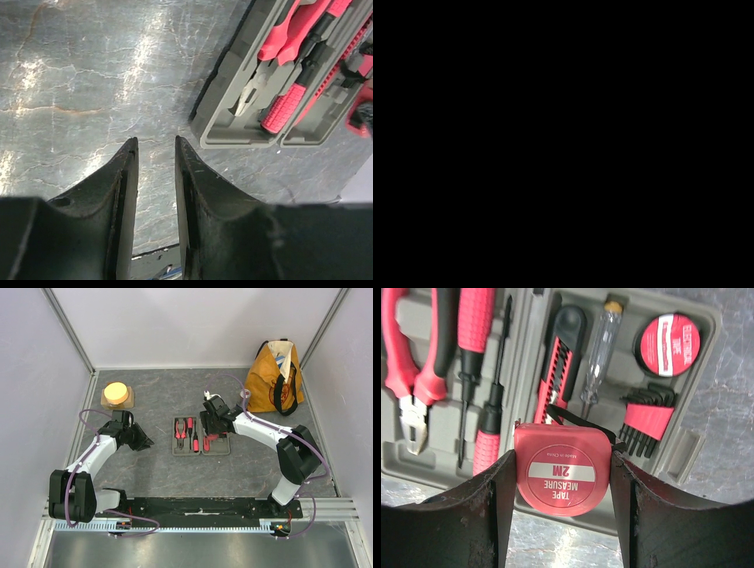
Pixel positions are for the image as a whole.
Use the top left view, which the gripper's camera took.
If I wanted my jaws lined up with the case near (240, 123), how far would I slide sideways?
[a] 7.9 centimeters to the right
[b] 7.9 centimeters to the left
[a] 7.9 centimeters to the right
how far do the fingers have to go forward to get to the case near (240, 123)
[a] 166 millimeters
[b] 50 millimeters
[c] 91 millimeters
[c] 91 millimeters
